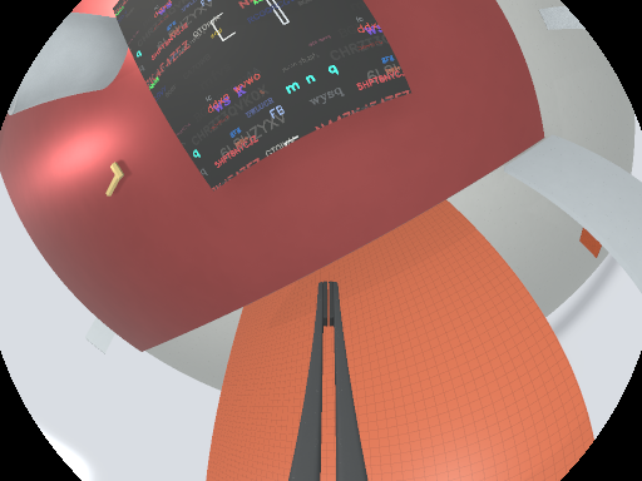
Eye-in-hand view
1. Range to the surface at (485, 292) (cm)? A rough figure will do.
33 cm
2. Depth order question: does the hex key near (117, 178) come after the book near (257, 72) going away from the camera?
Yes
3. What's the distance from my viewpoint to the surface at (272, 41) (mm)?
74 mm
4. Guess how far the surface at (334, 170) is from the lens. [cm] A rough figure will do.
13 cm
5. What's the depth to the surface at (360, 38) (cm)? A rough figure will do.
7 cm
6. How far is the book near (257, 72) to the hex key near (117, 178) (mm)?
156 mm
